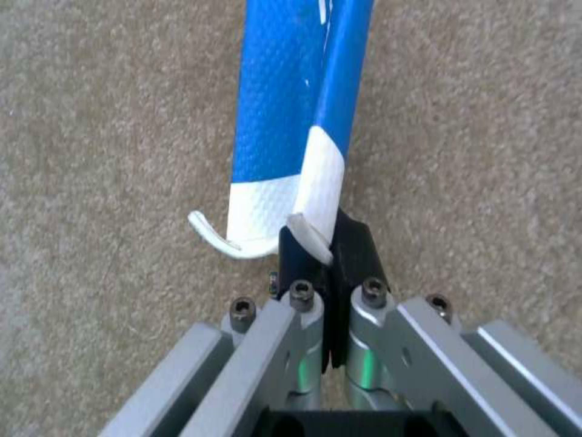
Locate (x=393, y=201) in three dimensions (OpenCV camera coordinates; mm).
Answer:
(56, -6, 159)

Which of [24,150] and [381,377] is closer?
[381,377]

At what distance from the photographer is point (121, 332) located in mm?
196

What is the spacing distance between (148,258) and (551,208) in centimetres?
22.9

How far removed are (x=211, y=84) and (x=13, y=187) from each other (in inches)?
6.76

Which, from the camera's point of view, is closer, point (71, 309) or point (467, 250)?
point (467, 250)

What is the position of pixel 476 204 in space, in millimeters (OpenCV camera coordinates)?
(95, -4, 150)

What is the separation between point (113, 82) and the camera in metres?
0.208

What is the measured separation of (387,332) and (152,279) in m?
0.160

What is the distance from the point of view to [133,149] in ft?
0.659

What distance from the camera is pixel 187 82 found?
0.194 metres

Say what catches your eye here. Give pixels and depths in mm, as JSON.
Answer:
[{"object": "flattened blue-white paper cup", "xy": [291, 121], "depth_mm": 134}]

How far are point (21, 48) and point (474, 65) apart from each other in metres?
0.319

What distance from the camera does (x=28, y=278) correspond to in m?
0.217

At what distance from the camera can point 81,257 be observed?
207 millimetres

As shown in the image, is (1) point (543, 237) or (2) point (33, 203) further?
(2) point (33, 203)

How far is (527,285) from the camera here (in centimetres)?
14.2

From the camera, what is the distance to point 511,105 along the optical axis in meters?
0.148
